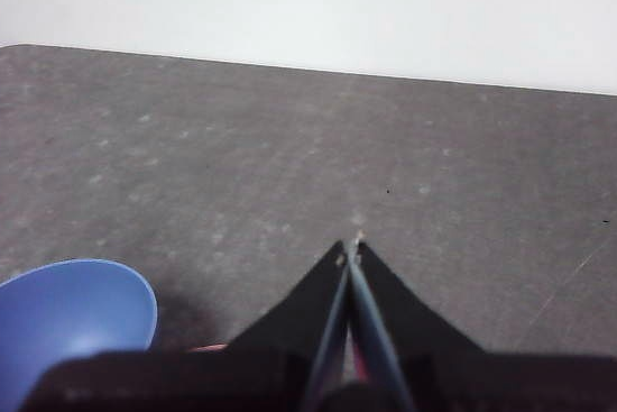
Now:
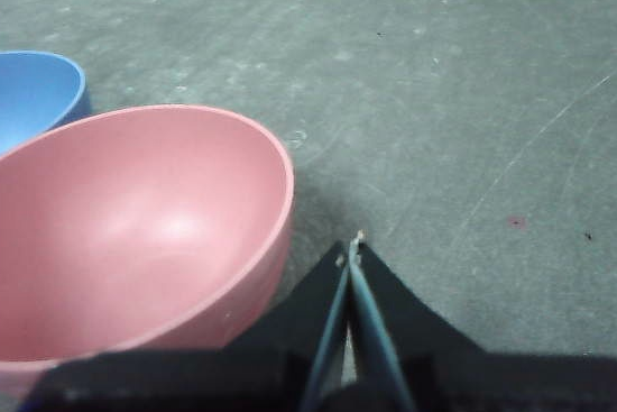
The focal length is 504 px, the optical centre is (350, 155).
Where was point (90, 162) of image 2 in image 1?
hidden
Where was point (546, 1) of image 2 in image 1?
[534, 159]
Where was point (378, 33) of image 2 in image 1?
[388, 191]
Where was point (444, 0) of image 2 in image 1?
[445, 151]
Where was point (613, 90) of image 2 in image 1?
[589, 278]
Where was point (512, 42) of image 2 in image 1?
[504, 211]
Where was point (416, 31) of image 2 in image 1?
[421, 191]
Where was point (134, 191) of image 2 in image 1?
hidden
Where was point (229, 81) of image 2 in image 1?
[260, 247]
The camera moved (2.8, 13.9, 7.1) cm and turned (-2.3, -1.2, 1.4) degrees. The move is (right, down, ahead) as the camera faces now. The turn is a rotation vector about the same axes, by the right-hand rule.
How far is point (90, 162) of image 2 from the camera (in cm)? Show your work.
Match in image 1: hidden, so can't triangulate
Depth by eye ≈ 26.6 cm
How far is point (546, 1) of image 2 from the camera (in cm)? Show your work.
Match in image 1: (534, 159)
Lens distortion: small
Without the rotation = (534, 159) rotated by (2.3, 1.2, -1.4) degrees = (546, 134)
Shift in y = 134 - 1 = 133 px
Pixels from centre = 134 - 155 = -21 px
Depth = (focal length * move down - pixels from centre * move ahead) / shift = (504 * 13.9 - (-21) * 7.1) / 133 = (7005.6 - (-149.1)) / 133 = 7154.7 / 133 = 53.8 cm
